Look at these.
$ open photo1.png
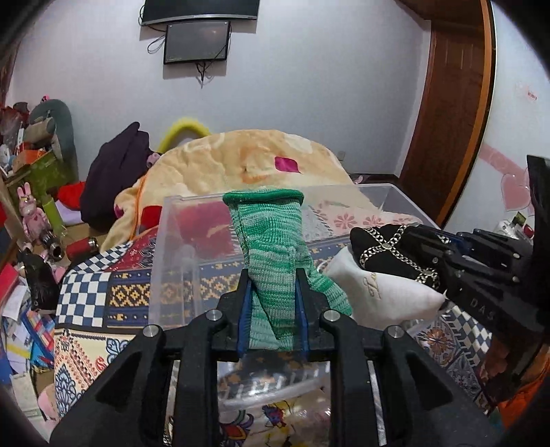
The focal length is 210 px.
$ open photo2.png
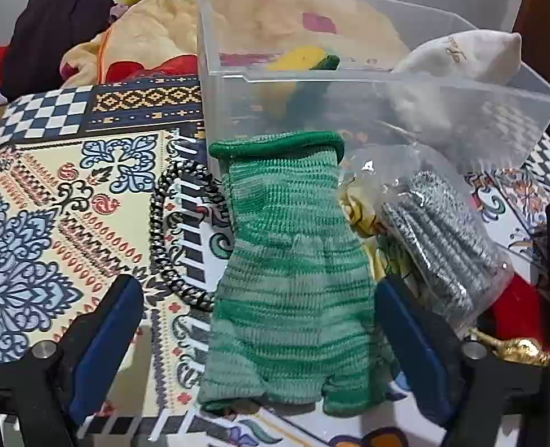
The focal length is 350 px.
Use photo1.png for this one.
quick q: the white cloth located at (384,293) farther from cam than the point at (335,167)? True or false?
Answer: False
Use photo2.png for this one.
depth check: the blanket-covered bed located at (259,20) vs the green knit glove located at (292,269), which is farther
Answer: The blanket-covered bed
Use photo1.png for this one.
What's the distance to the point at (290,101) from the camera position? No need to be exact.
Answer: Approx. 1.4 m
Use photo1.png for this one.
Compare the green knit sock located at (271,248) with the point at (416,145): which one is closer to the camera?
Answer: The green knit sock located at (271,248)
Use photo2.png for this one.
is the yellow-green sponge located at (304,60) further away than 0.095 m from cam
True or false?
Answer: True
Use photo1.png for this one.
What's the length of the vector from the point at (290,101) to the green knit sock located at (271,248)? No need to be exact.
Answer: Approx. 1.5 m
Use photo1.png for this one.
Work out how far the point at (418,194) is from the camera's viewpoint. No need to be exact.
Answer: Approx. 1.8 m
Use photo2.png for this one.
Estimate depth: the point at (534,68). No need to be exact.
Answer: Approx. 1.6 m
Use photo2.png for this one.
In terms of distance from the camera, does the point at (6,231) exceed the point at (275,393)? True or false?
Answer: True
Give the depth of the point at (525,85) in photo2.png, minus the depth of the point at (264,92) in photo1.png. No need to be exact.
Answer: -1.0 m
